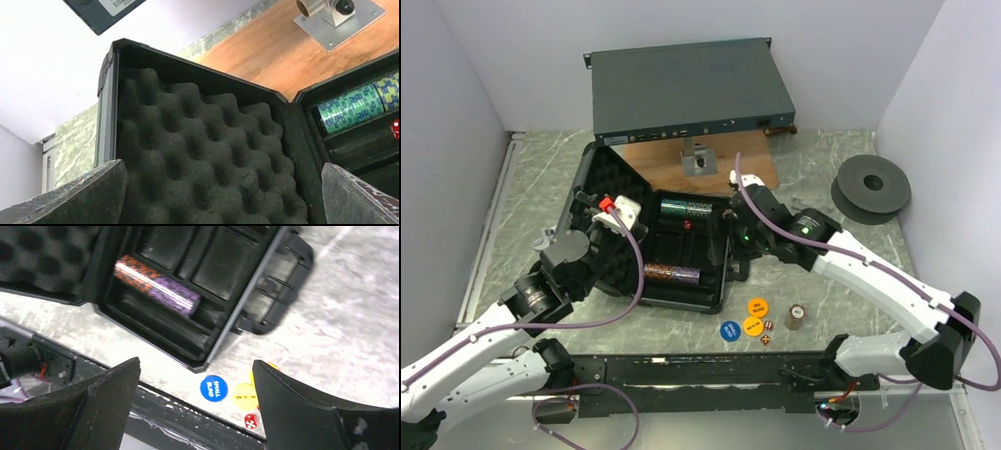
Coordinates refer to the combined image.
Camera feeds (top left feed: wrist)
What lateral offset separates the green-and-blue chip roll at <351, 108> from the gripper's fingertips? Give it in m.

0.13 m to the right

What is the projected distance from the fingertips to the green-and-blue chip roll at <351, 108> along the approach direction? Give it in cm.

20 cm

